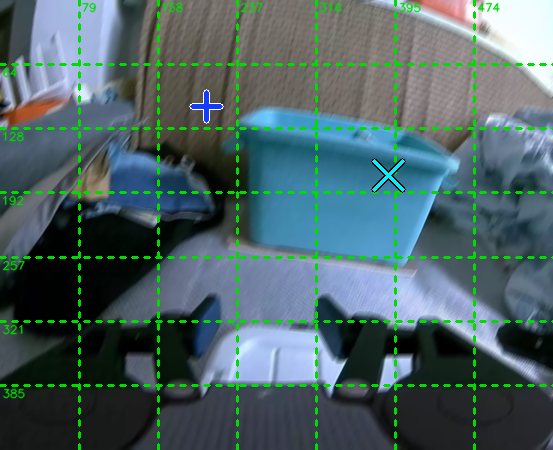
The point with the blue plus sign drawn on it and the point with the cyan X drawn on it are thirty-seven centimetres apart.
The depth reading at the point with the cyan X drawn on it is thirty centimetres.
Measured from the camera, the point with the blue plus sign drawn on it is fifty-one centimetres away.
